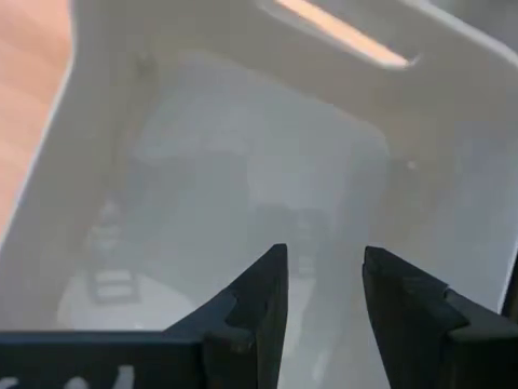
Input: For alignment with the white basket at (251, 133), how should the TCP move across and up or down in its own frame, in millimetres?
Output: Move the gripper 33 mm left and 24 mm up.
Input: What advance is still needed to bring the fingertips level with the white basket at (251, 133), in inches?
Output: 3.1 in forward.
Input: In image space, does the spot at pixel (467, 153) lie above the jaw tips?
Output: Yes.
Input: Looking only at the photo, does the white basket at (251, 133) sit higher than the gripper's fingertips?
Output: Yes.
